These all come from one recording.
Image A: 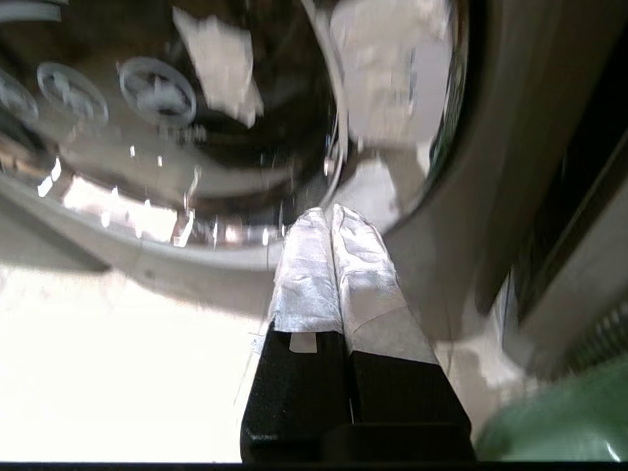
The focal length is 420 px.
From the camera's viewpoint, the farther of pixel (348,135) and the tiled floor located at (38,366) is the tiled floor located at (38,366).
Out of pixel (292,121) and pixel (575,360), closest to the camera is pixel (292,121).
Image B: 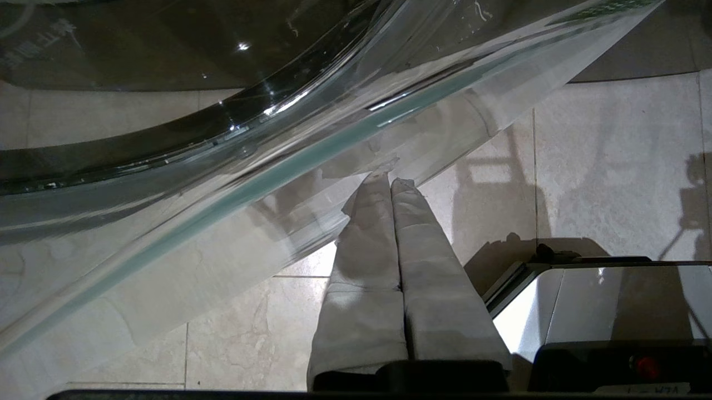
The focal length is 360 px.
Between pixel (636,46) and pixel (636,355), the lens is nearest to pixel (636,355).
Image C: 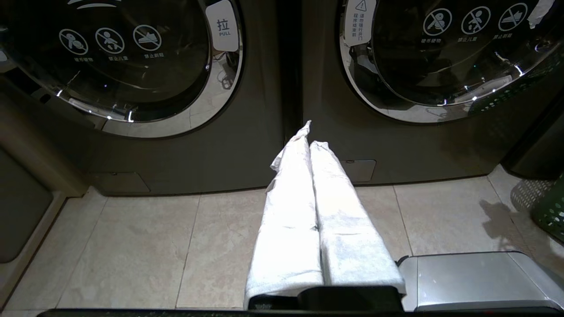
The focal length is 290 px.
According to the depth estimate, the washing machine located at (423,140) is eight hundred thirty-five millimetres from the camera.
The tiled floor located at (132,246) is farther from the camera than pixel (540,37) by three hundred three millimetres.
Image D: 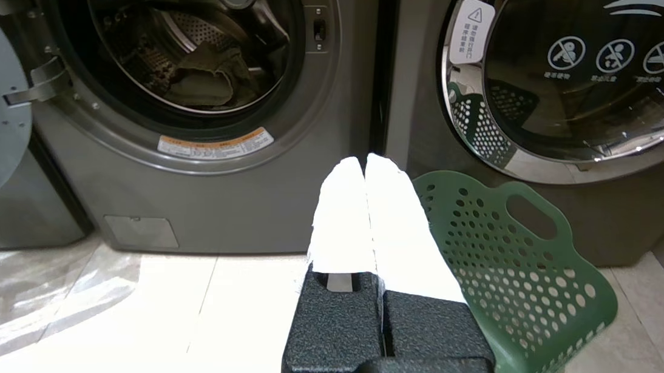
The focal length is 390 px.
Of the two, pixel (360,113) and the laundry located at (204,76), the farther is the laundry located at (204,76).
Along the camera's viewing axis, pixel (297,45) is six hundred ninety millimetres out.
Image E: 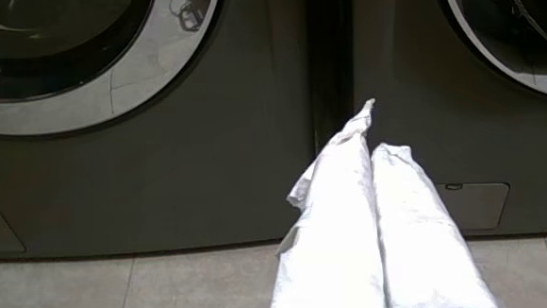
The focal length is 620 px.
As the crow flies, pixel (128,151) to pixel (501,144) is five hundred six millimetres.
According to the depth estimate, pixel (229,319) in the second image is seven hundred two millimetres from the camera.
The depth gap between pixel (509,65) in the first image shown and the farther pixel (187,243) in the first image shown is two hundred thirty-eight millimetres.
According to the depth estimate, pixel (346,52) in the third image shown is six hundred thirteen millimetres from the camera.
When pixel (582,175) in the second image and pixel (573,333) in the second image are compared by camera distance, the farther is pixel (582,175) in the second image.
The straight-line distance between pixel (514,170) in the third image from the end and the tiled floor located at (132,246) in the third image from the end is one thousand three hundred sixteen millimetres.
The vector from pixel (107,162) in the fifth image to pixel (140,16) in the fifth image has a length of two hundred forty-seven millimetres.
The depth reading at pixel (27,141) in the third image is seven hundred ninety-nine millimetres.
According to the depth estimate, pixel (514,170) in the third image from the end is nine hundred eighty-five millimetres from the camera.
